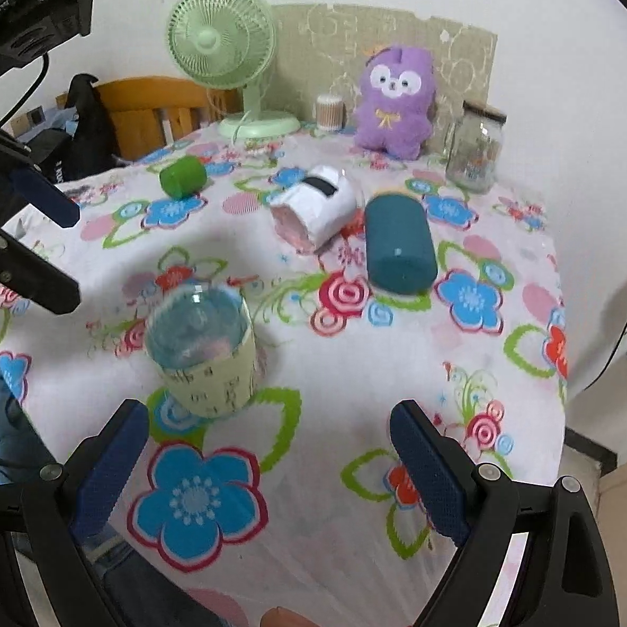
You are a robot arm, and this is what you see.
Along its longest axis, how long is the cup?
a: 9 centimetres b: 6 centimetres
a
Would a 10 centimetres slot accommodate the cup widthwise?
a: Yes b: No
a
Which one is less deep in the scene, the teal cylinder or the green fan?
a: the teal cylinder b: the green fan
a
